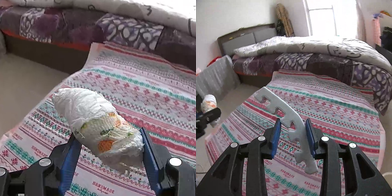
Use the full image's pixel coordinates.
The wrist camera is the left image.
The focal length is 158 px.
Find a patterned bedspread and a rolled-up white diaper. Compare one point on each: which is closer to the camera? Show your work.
Patterned bedspread: at (164, 88), depth ≈ 43.0 cm
Rolled-up white diaper: at (98, 121), depth ≈ 9.9 cm
Compare the depths: 9.9 < 43.0
Closer: rolled-up white diaper
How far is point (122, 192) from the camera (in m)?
0.236
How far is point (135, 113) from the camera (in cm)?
36.9
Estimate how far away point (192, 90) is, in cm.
43.8
